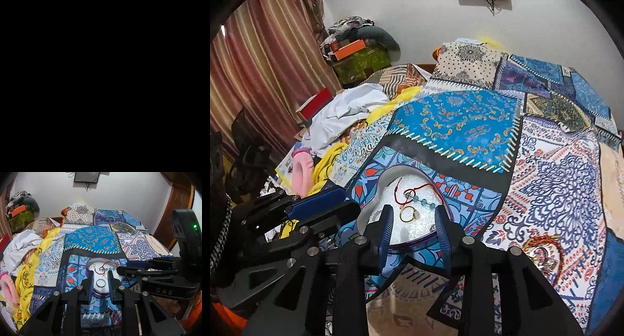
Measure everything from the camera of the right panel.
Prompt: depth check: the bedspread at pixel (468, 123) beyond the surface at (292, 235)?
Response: yes

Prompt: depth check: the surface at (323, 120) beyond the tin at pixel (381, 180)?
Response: yes

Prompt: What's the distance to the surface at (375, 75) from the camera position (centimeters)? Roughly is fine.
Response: About 98 centimeters from the camera.

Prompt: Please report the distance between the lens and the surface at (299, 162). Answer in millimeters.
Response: 544 millimeters.

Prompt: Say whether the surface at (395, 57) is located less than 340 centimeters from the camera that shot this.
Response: yes

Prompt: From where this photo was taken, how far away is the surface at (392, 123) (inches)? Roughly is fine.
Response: 12 inches, roughly.

